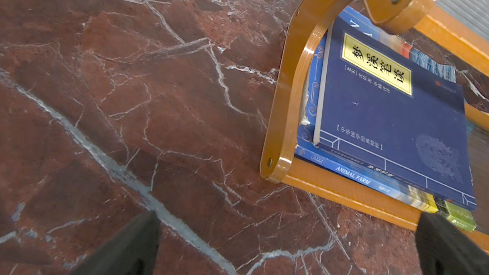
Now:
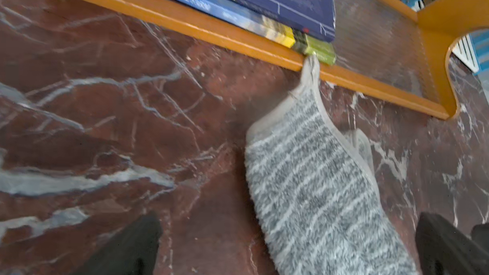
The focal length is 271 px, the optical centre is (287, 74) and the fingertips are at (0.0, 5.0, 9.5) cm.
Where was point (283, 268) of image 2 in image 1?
out of view
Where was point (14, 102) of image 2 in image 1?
out of view
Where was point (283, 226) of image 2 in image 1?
out of view
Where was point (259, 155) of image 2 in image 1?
out of view
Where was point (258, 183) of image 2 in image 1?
out of view
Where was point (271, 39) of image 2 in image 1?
[415, 207]
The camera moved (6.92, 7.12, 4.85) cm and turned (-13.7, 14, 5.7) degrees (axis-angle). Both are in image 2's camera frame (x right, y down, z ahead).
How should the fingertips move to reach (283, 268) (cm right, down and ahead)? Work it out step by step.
Match in image 1: out of view, so can't triangulate
Depth by eye ≈ 16.7 cm
Right of the camera ≈ -0.2 cm
Down from the camera ≈ 11.2 cm
Offset = (right, down, depth) - fingertips = (-0.2, 11.2, 16.7) - (0.0, 5.0, 9.5) = (-0.2, 6.2, 7.2) cm
Between the fingers? no
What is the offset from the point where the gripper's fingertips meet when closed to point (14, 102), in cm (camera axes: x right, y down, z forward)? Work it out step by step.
Match in image 1: out of view, so can't triangulate
Depth by eye ≈ 13.8 cm
Right of the camera ≈ -14.0 cm
Down from the camera ≈ 1.3 cm
Offset = (right, down, depth) - fingertips = (-14.0, 1.3, 13.8) - (0.0, 5.0, 9.5) = (-14.0, -3.7, 4.3) cm
Between the fingers? no
